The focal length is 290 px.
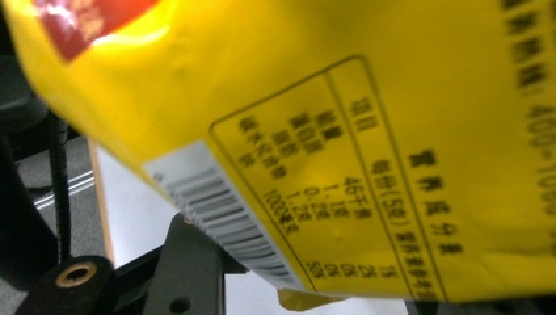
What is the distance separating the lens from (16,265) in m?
0.288

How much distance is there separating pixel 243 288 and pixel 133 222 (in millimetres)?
91

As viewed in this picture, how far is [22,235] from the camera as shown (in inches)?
10.67

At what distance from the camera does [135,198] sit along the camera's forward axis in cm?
20.5

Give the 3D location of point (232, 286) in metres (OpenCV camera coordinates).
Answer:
(-0.025, 0.073, 0.160)

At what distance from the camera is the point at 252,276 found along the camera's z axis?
0.163 metres

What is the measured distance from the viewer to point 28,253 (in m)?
0.285

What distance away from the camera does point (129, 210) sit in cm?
19.9

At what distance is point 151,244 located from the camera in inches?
7.10

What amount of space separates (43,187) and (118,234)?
1211mm

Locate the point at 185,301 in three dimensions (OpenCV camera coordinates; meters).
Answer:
(-0.020, 0.031, 0.060)

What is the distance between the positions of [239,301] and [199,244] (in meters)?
0.097

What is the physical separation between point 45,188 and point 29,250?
3.385 feet

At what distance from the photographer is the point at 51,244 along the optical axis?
30.2cm
